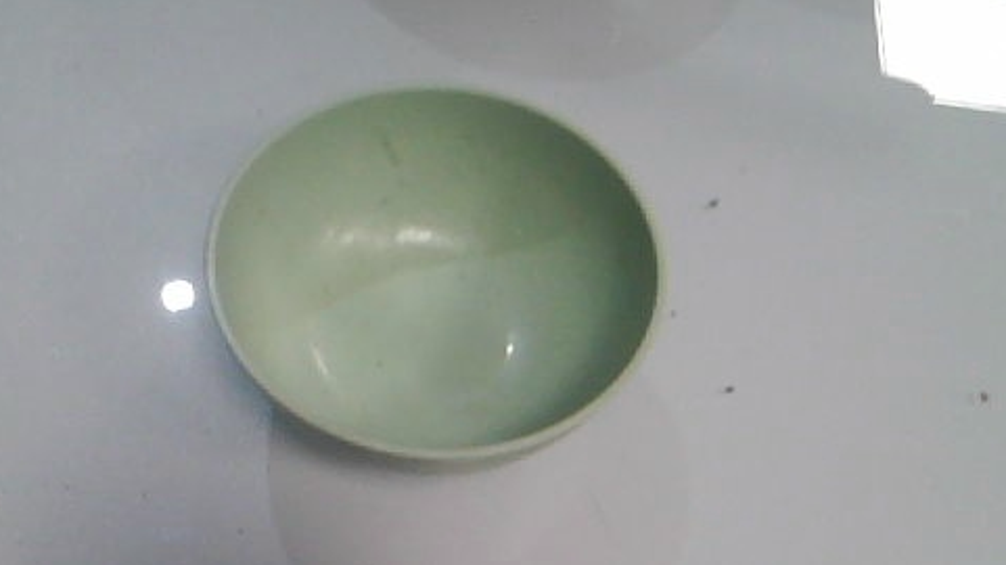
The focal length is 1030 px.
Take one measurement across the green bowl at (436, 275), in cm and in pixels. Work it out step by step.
Real size ~ 13.4 cm
Edges: (210, 275), (659, 275)
Size in pixels = 659 - 210 = 449 px
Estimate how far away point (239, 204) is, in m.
0.33
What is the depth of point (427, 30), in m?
0.42
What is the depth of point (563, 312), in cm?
35.1
